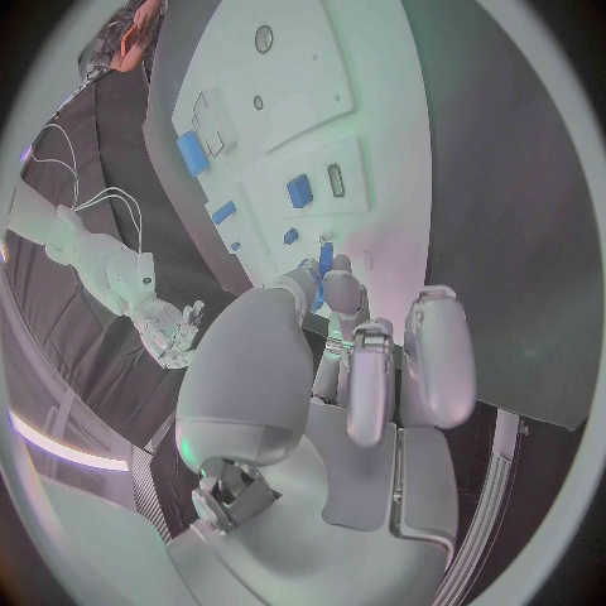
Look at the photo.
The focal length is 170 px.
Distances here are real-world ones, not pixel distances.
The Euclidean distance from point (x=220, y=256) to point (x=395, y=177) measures 53.3 cm.
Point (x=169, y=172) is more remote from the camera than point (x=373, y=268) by 18.8 cm.
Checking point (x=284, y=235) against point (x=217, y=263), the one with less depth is point (x=284, y=235).
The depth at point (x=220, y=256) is 50.9 cm.
